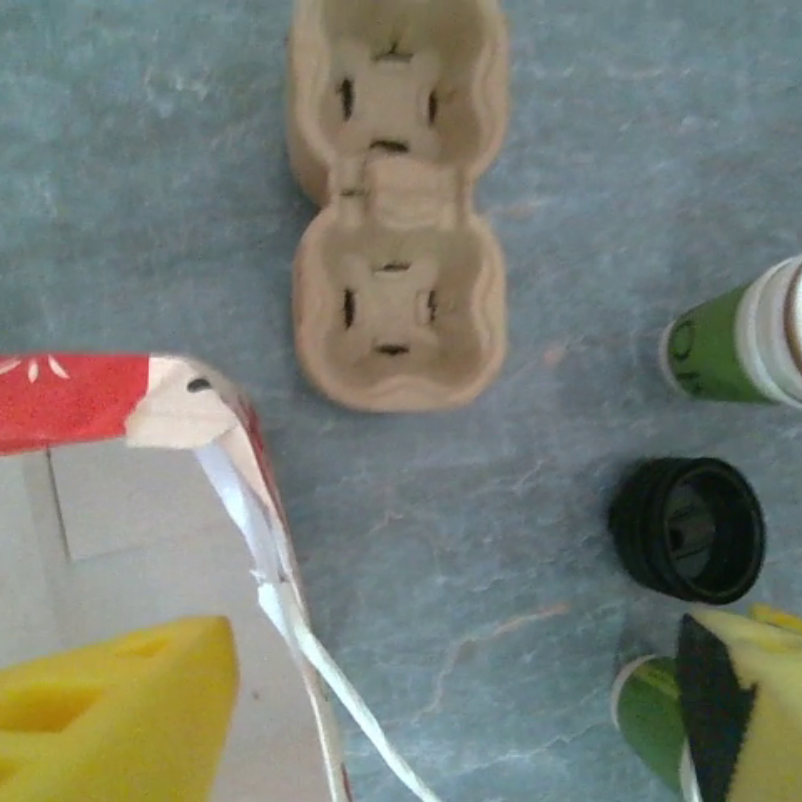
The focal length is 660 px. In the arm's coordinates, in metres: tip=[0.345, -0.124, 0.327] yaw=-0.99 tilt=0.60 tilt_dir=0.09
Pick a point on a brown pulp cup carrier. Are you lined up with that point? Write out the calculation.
Brown pulp cup carrier: pixel (400, 82)
Spot straight below the gripper: (292, 497)
Offset right in the image ~ 0.049 m
Offset up in the image ~ 0.224 m
Image right, in the arm's axes = (cos(yaw), sin(yaw)) = (cos(-0.99), sin(-0.99)) = (0.549, -0.836)
Image up, in the arm's axes = (-sin(yaw), cos(yaw)) = (0.836, 0.549)
Move = offset right * image right + offset up * image up = 0.049 * (0.549, -0.836) + 0.224 * (0.836, 0.549) = (0.214, 0.082) m
Target = tip + move = (0.345, -0.124) + (0.214, 0.082) = (0.559, -0.042) m
Length of the move = sqrt(0.214**2 + 0.082**2) = 0.229 m
Lined up (within 0.02 m)? 0.229 >= 0.02, so no
